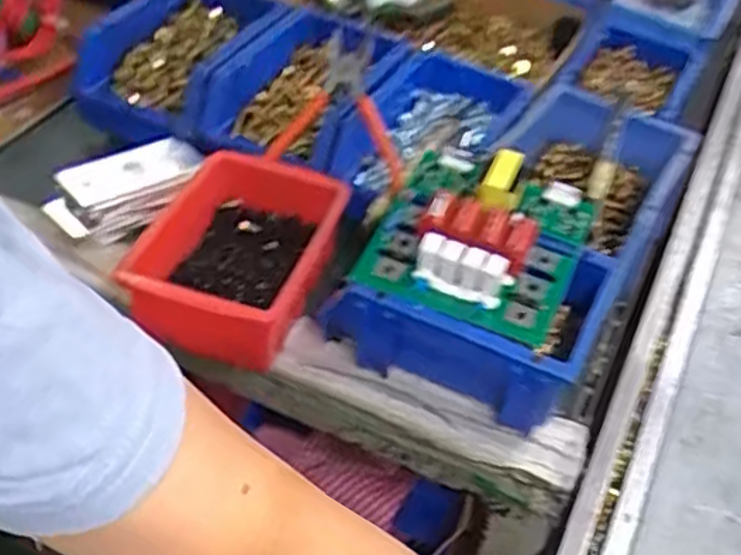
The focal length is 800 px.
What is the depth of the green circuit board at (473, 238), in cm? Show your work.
Opposite edges: (388, 210), (571, 277)
Actual size ≈ 11.6 cm
Size in the image = √((571 - 388)² + (277 - 210)²) = 195 px
Distance = focal length × actual size / size in the image = 800 × 11.6 / 195 = 47.6 cm
